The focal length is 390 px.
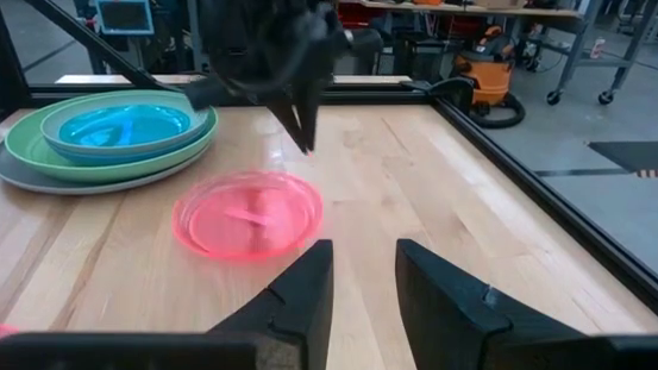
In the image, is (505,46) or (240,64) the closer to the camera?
(240,64)

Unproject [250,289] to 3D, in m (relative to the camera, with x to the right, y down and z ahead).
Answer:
(-0.068, 0.091, 0.333)

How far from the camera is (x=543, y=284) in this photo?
14.16 inches

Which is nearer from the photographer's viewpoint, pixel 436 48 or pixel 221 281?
pixel 221 281

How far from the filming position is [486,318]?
6.3 cm

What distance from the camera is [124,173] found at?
1.380 ft

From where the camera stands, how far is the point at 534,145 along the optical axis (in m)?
2.72

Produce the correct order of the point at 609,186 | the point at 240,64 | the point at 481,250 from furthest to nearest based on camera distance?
1. the point at 609,186
2. the point at 481,250
3. the point at 240,64

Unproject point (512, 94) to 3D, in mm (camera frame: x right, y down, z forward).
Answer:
(1606, -793, 3401)

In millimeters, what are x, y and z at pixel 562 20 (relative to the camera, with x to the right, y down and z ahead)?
(1966, -1385, 3267)

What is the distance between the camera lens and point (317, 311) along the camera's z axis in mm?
68

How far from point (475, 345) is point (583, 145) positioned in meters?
3.25

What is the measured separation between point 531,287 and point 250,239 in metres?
0.27

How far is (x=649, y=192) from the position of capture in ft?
7.42

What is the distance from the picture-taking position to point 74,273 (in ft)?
1.09

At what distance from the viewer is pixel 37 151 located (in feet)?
1.48

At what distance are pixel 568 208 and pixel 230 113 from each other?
1.692 ft

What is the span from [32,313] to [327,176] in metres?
0.33

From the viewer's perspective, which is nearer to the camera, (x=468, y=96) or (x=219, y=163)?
(x=219, y=163)

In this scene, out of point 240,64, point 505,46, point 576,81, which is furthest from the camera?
point 576,81

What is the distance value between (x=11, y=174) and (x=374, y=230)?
408 millimetres

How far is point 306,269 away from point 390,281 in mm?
284

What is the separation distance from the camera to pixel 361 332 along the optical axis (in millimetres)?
303
